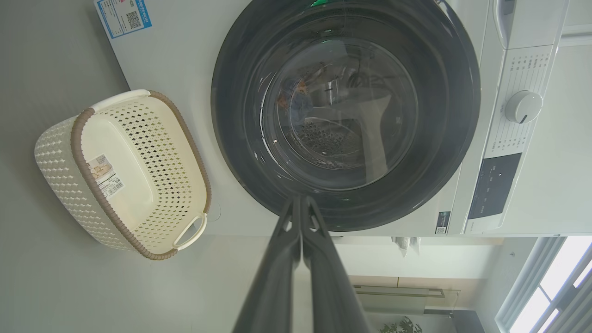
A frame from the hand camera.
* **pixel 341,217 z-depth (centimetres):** 40.2
